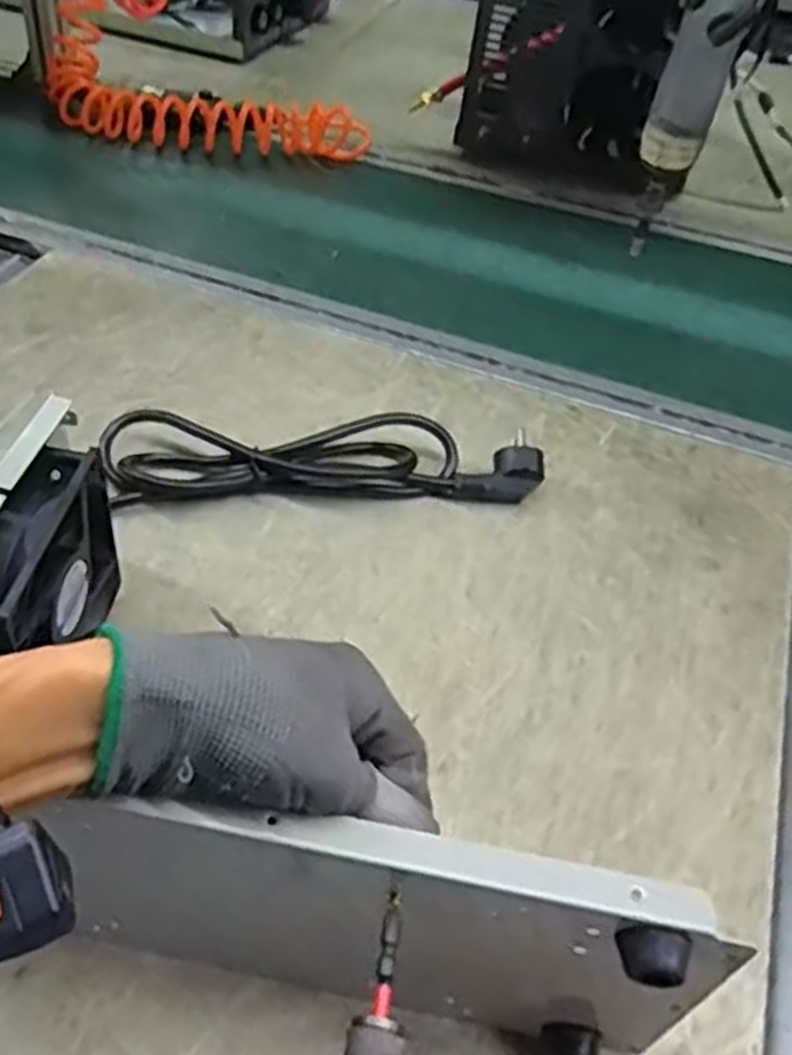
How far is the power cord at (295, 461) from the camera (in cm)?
66.5
